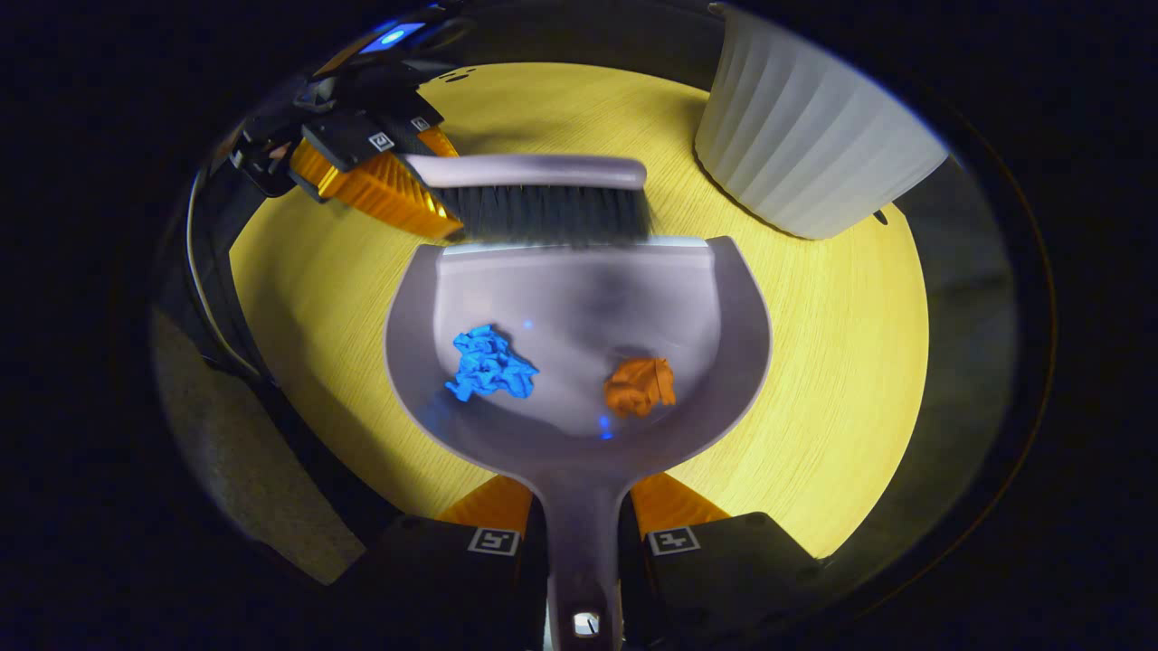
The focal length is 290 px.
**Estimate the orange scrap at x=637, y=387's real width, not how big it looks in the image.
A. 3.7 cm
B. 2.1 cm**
A. 3.7 cm

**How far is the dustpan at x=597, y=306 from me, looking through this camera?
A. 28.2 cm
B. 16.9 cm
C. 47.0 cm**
B. 16.9 cm

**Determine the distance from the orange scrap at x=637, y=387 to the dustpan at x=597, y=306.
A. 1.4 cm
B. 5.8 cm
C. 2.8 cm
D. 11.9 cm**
B. 5.8 cm

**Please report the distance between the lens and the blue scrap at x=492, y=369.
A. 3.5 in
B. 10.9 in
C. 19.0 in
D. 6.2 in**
D. 6.2 in

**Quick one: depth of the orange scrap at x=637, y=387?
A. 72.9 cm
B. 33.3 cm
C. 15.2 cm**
C. 15.2 cm

